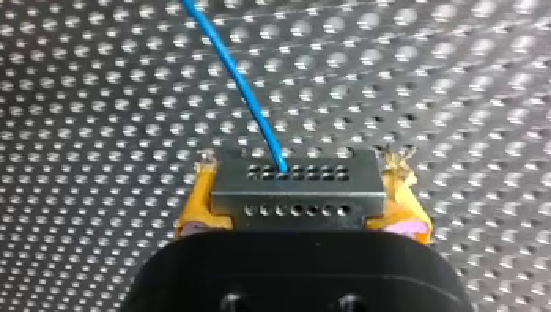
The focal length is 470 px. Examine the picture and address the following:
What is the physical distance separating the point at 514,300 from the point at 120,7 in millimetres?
324

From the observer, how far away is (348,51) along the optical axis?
0.275 metres

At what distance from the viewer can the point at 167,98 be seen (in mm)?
333

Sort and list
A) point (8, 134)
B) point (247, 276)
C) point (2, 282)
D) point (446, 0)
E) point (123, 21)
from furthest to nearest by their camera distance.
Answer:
1. point (2, 282)
2. point (8, 134)
3. point (123, 21)
4. point (446, 0)
5. point (247, 276)

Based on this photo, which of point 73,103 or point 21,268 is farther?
point 21,268

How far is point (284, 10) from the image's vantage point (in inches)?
10.98

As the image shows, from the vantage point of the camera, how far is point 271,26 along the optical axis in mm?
285

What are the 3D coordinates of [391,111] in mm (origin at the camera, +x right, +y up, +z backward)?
(69, 27, -282)

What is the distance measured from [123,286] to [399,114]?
0.293 metres

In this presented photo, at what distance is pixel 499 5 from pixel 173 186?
0.821 ft

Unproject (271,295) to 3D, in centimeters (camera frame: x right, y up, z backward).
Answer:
(-0.1, -2.2, -7.5)

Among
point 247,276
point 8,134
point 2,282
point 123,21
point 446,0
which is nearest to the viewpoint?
point 247,276

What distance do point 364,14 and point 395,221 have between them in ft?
0.583

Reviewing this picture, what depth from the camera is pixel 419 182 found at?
29.5cm

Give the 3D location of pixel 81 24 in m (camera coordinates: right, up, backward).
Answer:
(-0.131, 0.089, -0.330)

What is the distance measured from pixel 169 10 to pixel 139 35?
30mm

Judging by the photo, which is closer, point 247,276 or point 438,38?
point 247,276

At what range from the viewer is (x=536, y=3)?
0.233 meters

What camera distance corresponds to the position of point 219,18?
0.294 m

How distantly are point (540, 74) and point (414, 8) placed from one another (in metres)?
0.075

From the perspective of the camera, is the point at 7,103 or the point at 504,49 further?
the point at 7,103

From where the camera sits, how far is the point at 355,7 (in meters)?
0.265

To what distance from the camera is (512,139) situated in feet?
0.869
